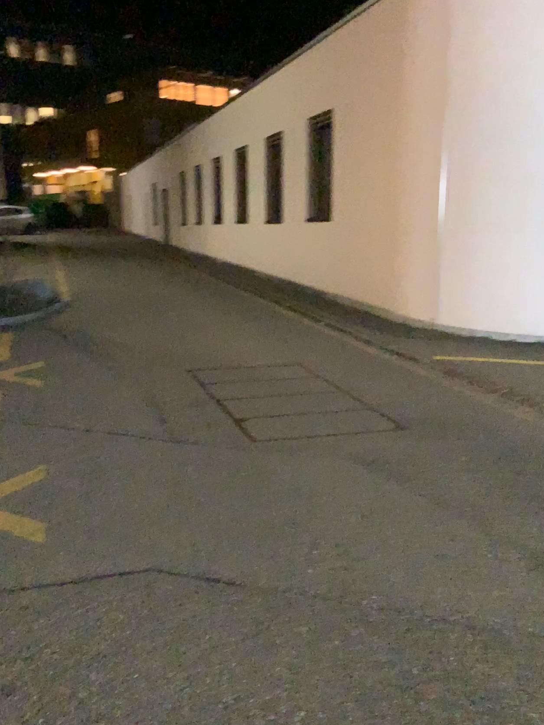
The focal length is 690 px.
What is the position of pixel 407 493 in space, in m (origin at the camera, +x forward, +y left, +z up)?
(3.85, -0.75, -0.73)

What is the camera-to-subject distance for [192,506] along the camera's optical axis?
358cm

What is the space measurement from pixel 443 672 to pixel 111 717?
3.61ft

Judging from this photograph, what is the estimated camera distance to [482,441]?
4828 millimetres

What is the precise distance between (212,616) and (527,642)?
1.17 metres

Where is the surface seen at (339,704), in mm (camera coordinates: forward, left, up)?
(2176, -211, -1081)

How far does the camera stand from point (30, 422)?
4820mm

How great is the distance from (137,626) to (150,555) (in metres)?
0.54

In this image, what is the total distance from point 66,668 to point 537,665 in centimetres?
161

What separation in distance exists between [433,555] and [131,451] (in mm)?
2041

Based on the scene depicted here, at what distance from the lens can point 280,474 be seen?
4.07m

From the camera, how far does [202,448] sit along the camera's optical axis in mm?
4470

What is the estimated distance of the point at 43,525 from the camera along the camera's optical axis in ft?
10.8

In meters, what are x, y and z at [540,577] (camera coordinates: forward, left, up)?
(2.97, -1.16, -0.93)

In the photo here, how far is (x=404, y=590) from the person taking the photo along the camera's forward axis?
2.85 metres

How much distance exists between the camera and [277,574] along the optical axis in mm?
2942

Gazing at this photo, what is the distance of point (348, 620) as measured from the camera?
2.64m
